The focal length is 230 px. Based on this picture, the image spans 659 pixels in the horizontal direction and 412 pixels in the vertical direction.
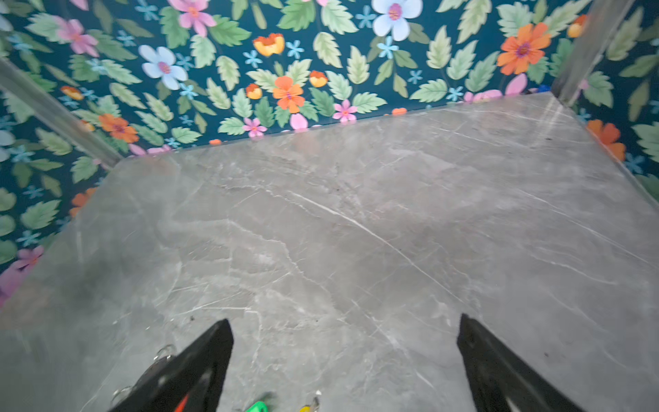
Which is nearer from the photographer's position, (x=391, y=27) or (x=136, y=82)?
(x=391, y=27)

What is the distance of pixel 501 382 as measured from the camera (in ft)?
0.22

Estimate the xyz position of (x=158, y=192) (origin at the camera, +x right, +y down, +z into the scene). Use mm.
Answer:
(-443, -14, 547)

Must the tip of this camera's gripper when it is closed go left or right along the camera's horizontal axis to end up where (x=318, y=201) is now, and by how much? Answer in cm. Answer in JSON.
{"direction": "left", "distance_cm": 5.0}

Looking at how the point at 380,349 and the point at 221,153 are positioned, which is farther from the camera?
the point at 221,153

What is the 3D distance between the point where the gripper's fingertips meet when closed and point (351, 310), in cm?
23.5

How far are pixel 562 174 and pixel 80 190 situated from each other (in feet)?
3.61

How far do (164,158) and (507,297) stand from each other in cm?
79.9

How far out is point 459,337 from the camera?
82mm

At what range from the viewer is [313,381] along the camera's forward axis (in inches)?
10.80

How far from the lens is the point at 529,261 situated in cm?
30.3

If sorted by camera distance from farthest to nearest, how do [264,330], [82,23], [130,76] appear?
[130,76] > [82,23] > [264,330]

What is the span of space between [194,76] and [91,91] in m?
0.27

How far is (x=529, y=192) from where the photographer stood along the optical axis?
0.36 meters

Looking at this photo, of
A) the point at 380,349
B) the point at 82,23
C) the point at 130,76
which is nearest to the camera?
the point at 380,349

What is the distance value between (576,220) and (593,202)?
41mm

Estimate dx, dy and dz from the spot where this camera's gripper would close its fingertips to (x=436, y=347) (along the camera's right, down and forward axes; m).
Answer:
(0.107, 0.112, 0.176)

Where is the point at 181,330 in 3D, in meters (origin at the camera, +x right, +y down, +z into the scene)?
(-0.243, 0.183, 0.342)

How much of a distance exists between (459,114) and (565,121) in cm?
17.8

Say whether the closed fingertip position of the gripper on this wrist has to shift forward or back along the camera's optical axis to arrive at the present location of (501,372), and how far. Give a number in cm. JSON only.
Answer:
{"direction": "back", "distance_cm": 2.7}

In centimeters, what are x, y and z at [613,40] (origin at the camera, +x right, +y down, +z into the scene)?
(46.6, -26.0, 40.1)

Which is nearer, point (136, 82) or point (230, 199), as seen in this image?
point (230, 199)

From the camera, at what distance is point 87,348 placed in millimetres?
357

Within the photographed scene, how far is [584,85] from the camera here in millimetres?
467

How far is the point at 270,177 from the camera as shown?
0.50m

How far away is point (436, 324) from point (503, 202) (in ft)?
0.67

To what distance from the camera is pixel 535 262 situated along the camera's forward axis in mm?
301
